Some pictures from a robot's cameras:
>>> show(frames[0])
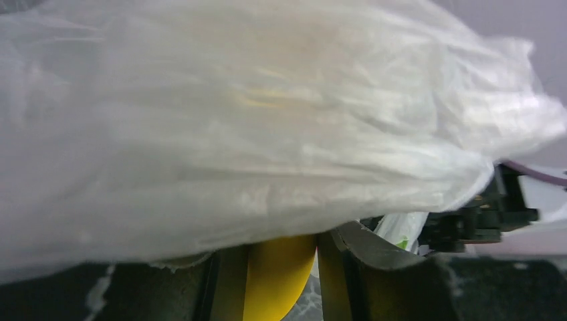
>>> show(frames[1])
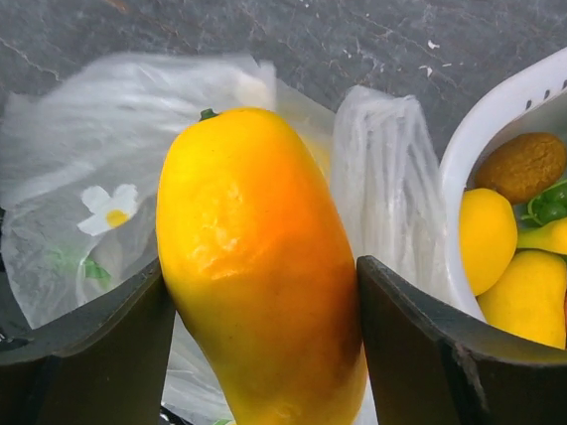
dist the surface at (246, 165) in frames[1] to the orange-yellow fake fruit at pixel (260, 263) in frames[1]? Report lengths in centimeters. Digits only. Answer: 2.6
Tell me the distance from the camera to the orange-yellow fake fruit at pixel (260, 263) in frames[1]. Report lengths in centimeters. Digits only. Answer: 11.2
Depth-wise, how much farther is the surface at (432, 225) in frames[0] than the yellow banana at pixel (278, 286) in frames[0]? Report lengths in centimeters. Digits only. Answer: 18.8
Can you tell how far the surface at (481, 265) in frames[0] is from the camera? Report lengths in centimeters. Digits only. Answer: 3.3
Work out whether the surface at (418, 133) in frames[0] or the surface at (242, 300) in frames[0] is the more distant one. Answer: surface at (418, 133) in frames[0]
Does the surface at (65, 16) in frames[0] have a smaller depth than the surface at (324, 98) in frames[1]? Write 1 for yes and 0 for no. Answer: 1
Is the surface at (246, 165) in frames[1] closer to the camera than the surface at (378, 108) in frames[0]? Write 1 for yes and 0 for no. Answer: 1
